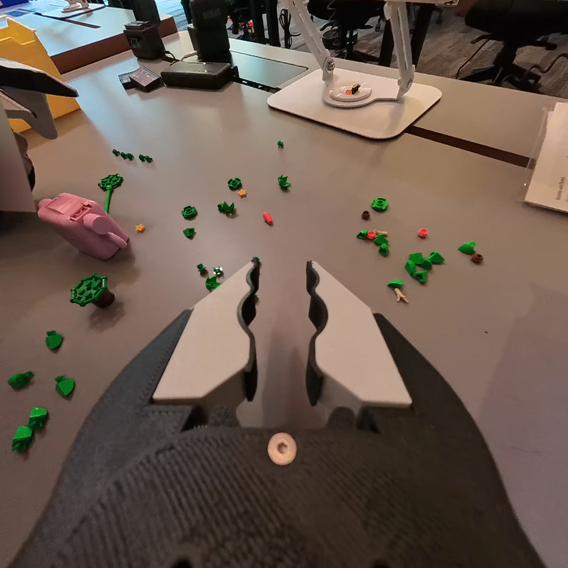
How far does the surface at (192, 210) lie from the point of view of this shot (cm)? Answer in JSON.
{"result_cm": 25.9}
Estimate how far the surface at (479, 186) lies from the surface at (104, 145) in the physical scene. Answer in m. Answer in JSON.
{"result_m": 0.500}
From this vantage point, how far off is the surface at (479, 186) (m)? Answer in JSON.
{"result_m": 0.242}
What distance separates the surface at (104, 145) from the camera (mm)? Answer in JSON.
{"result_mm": 364}
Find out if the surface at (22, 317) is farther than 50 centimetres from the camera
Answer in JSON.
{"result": false}
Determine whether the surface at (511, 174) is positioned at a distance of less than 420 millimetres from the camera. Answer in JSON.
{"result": true}
